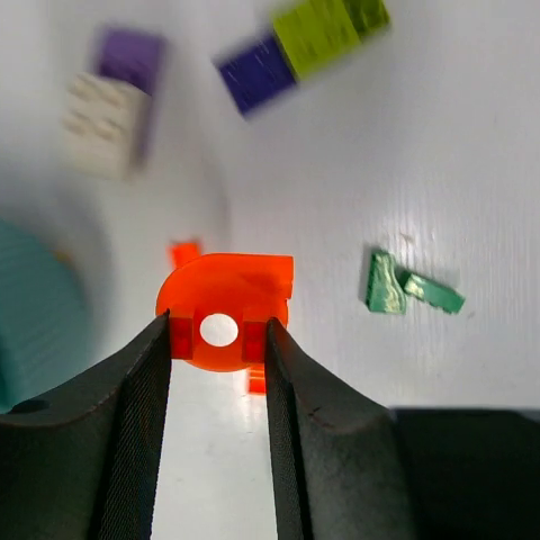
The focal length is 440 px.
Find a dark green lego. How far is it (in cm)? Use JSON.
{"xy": [374, 21], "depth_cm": 19.5}
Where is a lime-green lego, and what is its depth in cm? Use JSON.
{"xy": [316, 33], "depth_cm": 19.7}
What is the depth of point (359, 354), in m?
0.258
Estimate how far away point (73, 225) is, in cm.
25.8
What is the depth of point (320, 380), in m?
0.091
